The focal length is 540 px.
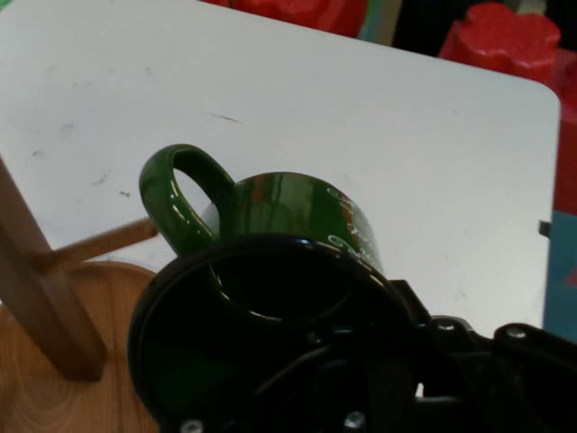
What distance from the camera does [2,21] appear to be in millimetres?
602

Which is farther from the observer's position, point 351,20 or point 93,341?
point 351,20

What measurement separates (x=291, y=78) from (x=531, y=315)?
31.8 cm

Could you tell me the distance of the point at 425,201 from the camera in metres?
0.469

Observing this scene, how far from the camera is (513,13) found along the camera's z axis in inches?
29.46

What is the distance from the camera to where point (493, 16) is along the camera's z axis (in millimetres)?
746

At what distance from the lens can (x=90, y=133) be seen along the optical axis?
1.653 ft

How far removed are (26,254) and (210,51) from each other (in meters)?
0.396

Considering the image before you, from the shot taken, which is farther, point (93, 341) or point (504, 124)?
point (504, 124)

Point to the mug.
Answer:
(289,230)

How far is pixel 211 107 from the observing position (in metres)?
0.530

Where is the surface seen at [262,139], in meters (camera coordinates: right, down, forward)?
(-0.025, -0.071, 0.508)

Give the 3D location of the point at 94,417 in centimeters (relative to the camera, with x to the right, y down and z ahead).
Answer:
(-12.1, 12.5, 34.1)

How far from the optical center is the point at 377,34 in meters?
0.925

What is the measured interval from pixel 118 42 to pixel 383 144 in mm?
305

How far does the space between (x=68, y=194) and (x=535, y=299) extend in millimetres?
382

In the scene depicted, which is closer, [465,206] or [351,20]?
[465,206]

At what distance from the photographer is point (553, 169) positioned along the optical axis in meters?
0.498
